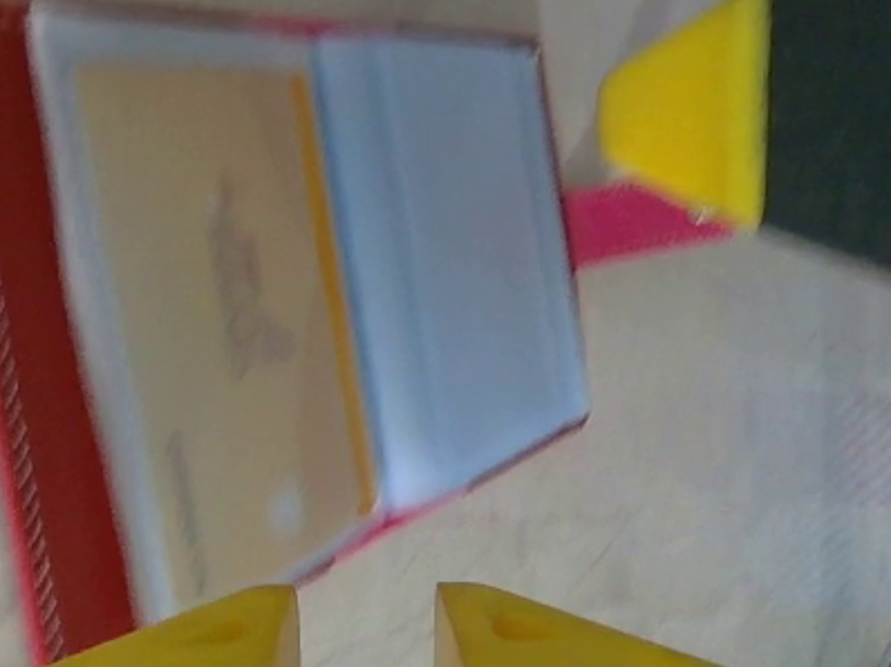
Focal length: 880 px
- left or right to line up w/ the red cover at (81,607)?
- left
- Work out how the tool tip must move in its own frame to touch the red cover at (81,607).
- left 4.1 centimetres; down 2.5 centimetres; forward 2.8 centimetres
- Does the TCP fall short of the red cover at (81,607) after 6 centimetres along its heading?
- no
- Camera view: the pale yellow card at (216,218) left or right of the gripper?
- left
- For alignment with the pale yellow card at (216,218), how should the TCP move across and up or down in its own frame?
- left 2.4 centimetres; up 2.2 centimetres
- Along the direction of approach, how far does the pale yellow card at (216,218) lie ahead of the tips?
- approx. 6.6 centimetres
